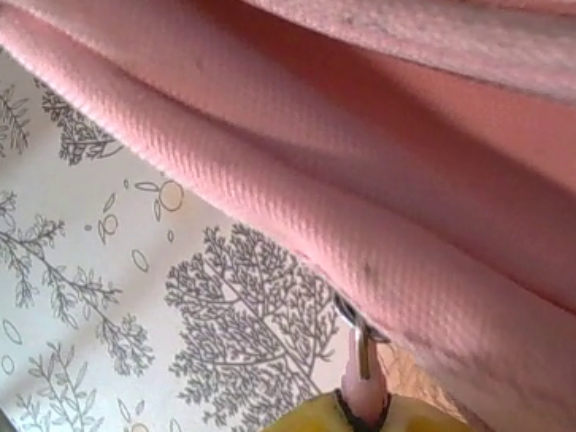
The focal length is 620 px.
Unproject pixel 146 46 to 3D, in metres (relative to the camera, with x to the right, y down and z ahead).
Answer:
(-0.017, -0.021, 0.077)

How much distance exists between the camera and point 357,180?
74 mm

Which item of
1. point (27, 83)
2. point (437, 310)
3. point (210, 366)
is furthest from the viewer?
point (27, 83)

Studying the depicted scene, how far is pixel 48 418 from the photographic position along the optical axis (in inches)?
8.37

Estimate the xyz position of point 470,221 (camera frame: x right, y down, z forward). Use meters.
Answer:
(0.022, 0.001, 0.074)

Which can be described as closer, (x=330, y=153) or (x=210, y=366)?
(x=330, y=153)

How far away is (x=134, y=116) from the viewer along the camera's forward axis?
78 millimetres

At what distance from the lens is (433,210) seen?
0.074m

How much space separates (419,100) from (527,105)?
0.014 m

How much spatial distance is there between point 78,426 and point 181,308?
0.057m

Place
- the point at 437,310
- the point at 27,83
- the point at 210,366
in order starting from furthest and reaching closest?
1. the point at 27,83
2. the point at 210,366
3. the point at 437,310

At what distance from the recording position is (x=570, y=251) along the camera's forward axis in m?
0.074

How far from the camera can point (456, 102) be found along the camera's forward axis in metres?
0.080

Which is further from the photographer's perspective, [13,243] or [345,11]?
[13,243]

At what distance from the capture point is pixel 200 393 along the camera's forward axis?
0.589ft

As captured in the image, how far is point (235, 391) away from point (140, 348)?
36 millimetres

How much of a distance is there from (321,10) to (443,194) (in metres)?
0.027

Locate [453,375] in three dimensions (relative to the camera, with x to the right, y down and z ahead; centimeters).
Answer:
(1.8, 1.7, 6.6)

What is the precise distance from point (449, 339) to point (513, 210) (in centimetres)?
2.1

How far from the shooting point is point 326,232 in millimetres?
71

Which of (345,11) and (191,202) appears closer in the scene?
(345,11)

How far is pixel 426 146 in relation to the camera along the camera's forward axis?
0.079m

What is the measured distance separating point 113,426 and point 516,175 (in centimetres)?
16.1
